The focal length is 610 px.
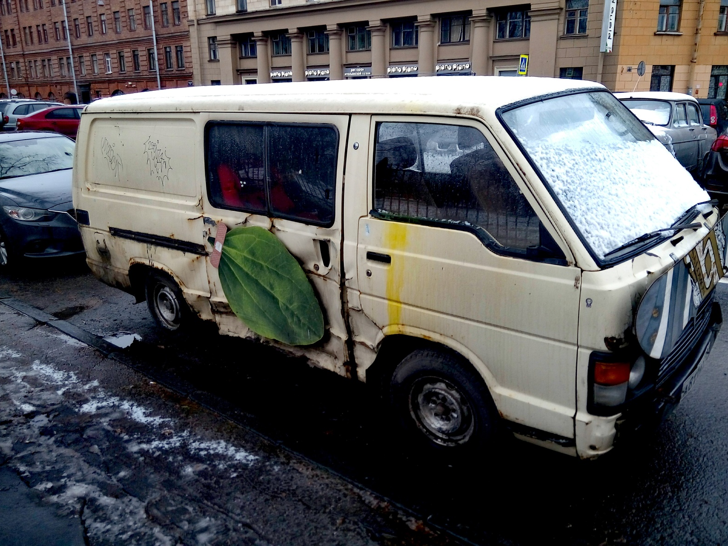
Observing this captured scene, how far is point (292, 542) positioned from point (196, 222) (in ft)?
8.03

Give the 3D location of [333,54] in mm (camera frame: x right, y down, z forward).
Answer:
(-1791, -12685, 35500)

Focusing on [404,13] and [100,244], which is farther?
[404,13]

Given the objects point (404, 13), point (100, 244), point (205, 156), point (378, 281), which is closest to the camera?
point (378, 281)

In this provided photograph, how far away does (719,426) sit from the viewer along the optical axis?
380 centimetres

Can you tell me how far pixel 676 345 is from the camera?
10.4 ft

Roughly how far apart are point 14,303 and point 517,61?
27404mm

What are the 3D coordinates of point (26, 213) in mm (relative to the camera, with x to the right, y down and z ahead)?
(-4070, -716, 7396)

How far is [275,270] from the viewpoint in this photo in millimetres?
4028

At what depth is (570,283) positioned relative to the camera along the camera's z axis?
109 inches

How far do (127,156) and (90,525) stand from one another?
9.77 feet

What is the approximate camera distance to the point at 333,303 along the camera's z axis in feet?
12.6

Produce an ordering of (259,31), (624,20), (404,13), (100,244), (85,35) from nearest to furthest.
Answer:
(100,244) < (624,20) < (404,13) < (259,31) < (85,35)

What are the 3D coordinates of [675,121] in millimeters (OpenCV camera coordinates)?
(5758, -2799, 11310)

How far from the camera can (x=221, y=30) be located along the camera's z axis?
40472 millimetres

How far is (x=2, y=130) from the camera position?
21317mm

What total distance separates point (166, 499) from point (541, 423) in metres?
2.02

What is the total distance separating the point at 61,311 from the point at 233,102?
11.8 ft

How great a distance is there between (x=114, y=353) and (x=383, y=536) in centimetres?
329

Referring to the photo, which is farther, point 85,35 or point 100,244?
point 85,35

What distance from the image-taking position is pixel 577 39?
27.3 metres

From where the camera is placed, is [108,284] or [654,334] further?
[108,284]

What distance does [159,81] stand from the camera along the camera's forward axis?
44.9 metres
